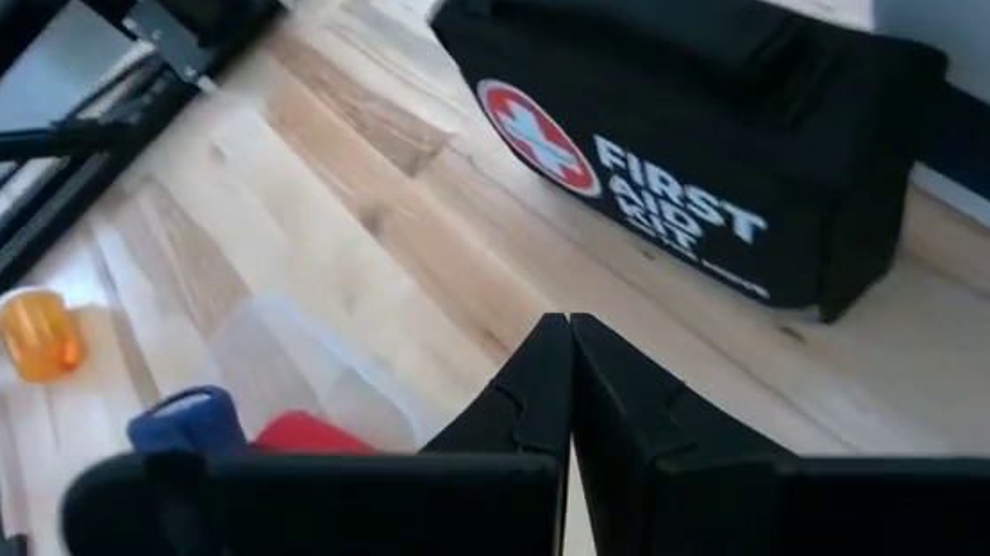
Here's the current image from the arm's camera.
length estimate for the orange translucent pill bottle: 2.9 in.
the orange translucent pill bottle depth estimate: 17.0 in.
